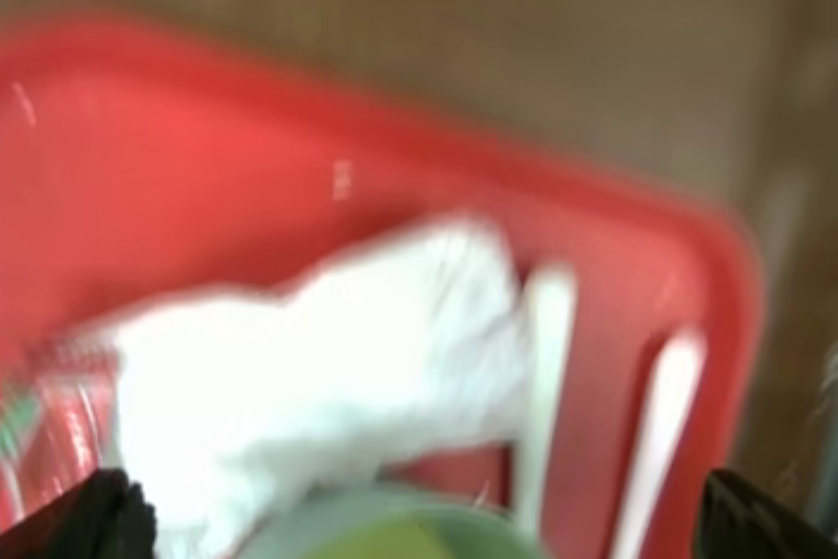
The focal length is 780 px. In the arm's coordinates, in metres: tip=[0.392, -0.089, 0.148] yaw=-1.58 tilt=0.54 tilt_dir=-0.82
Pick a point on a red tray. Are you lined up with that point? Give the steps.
Red tray: pixel (117, 162)
Going straight down, the gripper lands at: (224, 309)
Error right in the picture: about -0.026 m
Error up in the picture: about 0.042 m
Picture right, in the arm's axes = (cos(yaw), sin(yaw)) = (cos(-1.58), sin(-1.58)) = (-0.009, -1.000)
Picture up, in the arm's axes = (-sin(yaw), cos(yaw)) = (1.000, -0.009)
Move = error right * picture right + error up * picture up = -0.026 * (-0.009, -1.000) + 0.042 * (1.000, -0.009) = (0.042, 0.026) m
Target = tip + move = (0.392, -0.089) + (0.042, 0.026) = (0.434, -0.063) m
Distance to move = sqrt(0.042^2 + 0.026^2) = 0.049 m
Lined up (within 0.02 m)? 0.049 >= 0.02, so no
